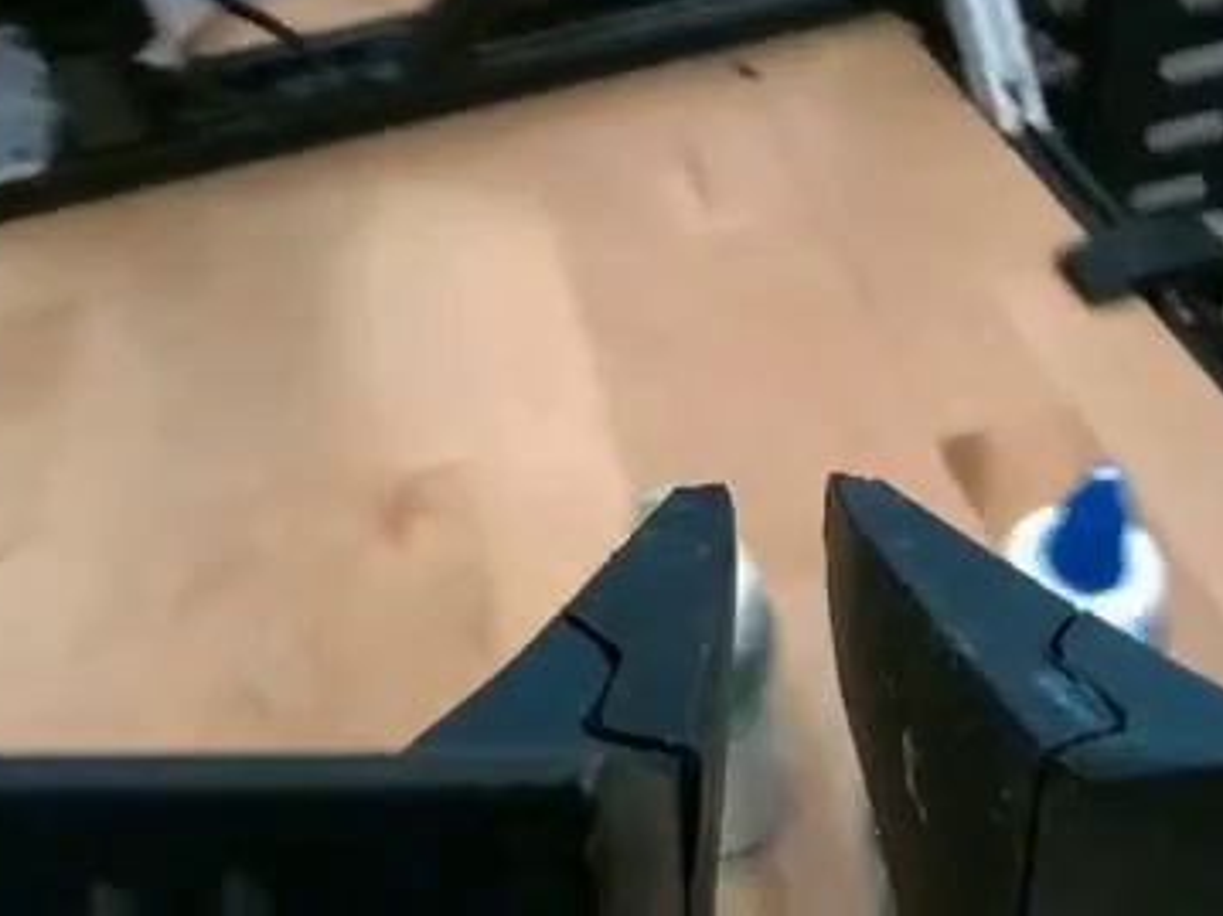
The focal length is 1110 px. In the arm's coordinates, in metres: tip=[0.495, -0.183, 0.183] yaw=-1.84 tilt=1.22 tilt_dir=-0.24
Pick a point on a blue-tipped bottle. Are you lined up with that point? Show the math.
Blue-tipped bottle: pixel (1085, 546)
Spot straight below the gripper: below the image
Offset right in the image ≈ 0.055 m
Offset up in the image ≈ 0.046 m
Image right, in the arm's axes = (cos(yaw), sin(yaw)) = (cos(-1.84), sin(-1.84)) = (-0.266, -0.964)
Image up, in the arm's axes = (-sin(yaw), cos(yaw)) = (0.964, -0.266)
Move = offset right × image right + offset up × image up = 0.055 × (-0.266, -0.964) + 0.046 × (0.964, -0.266) = (0.030, -0.065) m
Goal = tip + move = (0.495, -0.183) + (0.030, -0.065) = (0.525, -0.248) m
Length of the move = √(0.030² + (-0.065)²) = 0.072 m
Lined up (within 0.02 m)? 0.072 ≥ 0.02, so no
